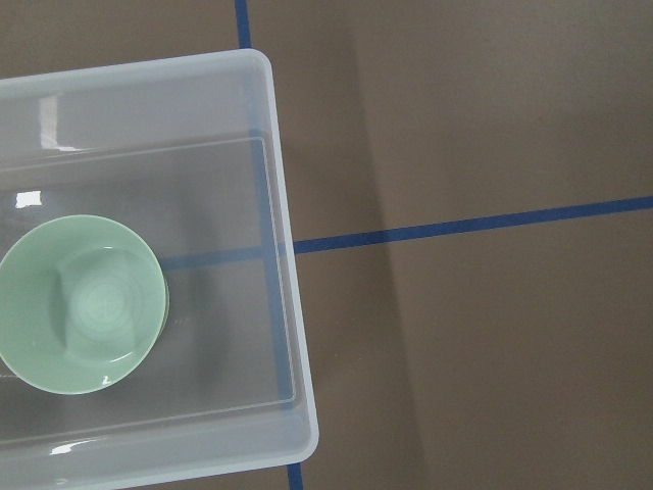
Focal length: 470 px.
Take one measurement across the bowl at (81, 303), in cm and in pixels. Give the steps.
Physical span ≈ 12.4 cm
Edges: (84, 214), (84, 393)
Span in pixels = 393 − 214 = 179 px
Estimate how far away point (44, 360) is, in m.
0.34
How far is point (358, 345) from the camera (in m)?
0.37
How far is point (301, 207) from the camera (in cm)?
38.0
